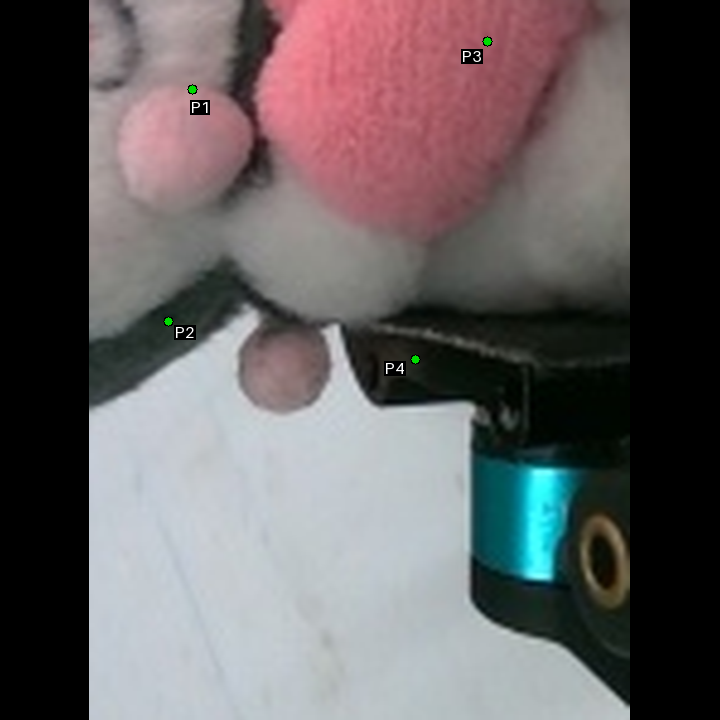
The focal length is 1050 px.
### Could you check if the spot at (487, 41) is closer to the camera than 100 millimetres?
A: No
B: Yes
B

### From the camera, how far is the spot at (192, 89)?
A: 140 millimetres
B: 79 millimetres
B

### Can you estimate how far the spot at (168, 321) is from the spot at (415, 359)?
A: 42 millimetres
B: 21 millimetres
B

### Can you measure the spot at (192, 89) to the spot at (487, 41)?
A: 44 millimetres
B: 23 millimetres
B

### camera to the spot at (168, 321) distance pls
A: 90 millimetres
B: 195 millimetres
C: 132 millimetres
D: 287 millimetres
A

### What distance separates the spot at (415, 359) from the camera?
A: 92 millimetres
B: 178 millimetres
A

